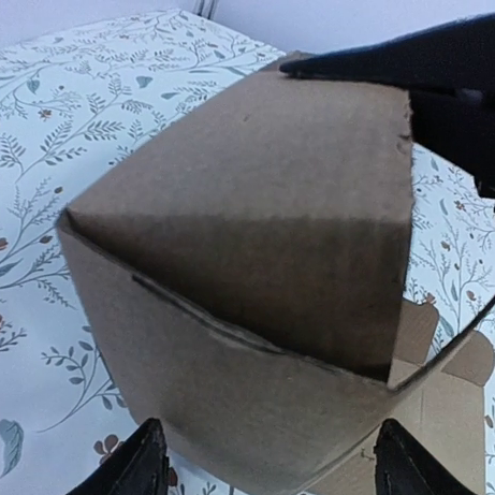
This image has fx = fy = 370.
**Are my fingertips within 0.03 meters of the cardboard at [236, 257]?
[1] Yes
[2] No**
2

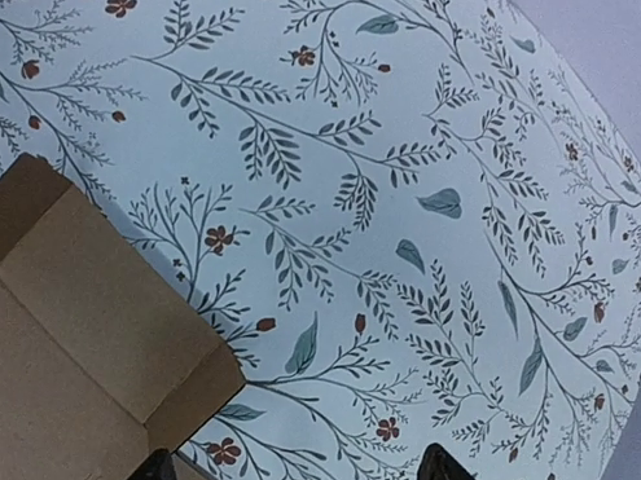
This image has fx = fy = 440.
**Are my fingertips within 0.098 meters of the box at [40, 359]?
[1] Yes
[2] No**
2

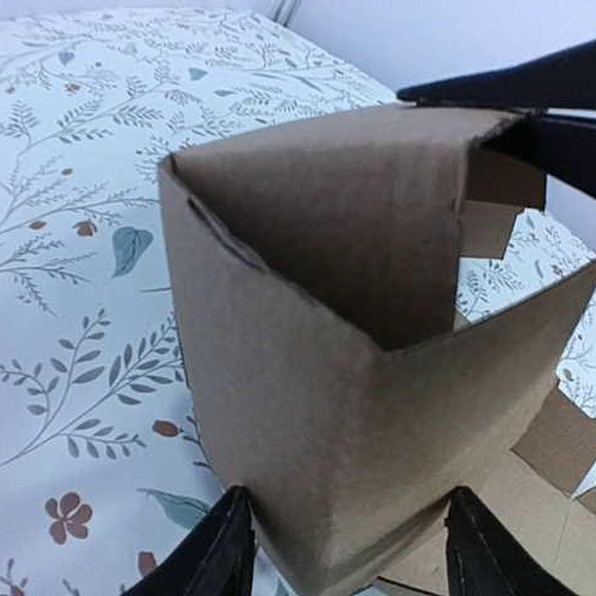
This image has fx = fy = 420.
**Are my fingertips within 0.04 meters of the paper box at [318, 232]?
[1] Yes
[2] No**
2

